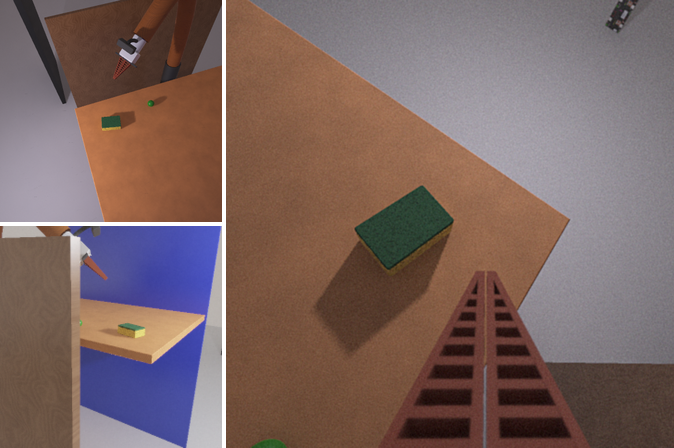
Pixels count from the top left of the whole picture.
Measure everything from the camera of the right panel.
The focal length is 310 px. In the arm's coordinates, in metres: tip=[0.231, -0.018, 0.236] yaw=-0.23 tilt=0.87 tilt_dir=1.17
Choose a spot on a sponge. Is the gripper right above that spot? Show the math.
Sponge: at (404, 230)
Where the gripper would land if lowered straight down: (447, 324)
Gap right in the picture ≈ -0.053 m
Gap up in the picture ≈ 0.092 m
Picture right, in the arm's axes = (cos(yaw), sin(yaw)) = (cos(-0.23), sin(-0.23)) = (0.974, -0.228)
Picture up, in the arm's axes = (-sin(yaw), cos(yaw)) = (0.228, 0.974)
Move = gap right * picture right + gap up * picture up = -0.053 * (0.974, -0.228) + 0.092 * (0.228, 0.974) = (-0.031, 0.102) m
Target = tip + move = (0.231, -0.018) + (-0.031, 0.102) = (0.200, 0.084) m
Distance to move = sqrt((-0.031)^2 + 0.102^2) = 0.107 m
Lined up (within 0.02 m)? 0.107 >= 0.02, so no
